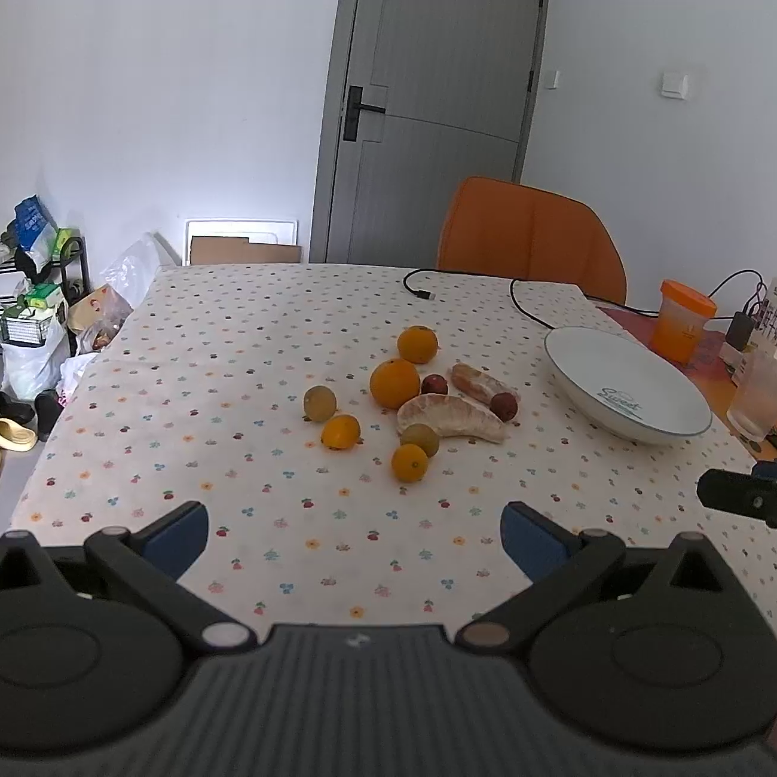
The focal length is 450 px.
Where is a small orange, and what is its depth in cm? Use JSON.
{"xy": [416, 343], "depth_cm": 42.3}
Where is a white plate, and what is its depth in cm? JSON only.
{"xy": [615, 381], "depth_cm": 45.1}
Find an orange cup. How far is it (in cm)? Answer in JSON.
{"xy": [685, 308], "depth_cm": 52.6}
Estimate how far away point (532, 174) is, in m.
1.625
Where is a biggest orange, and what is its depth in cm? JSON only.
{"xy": [392, 384], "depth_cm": 35.4}
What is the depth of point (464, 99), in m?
1.499
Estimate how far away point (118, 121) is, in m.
1.328
